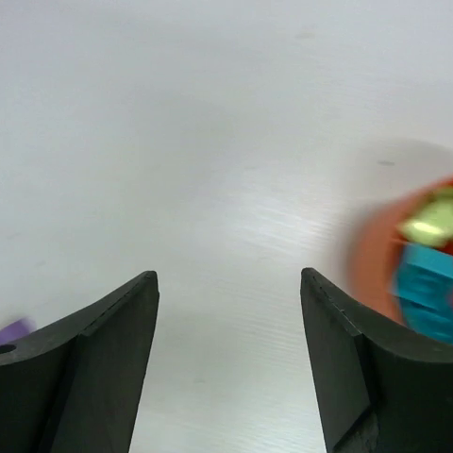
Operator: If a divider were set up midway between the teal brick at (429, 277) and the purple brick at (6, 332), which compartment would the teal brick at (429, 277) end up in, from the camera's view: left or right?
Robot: right
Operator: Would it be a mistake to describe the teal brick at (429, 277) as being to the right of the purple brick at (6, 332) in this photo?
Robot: no
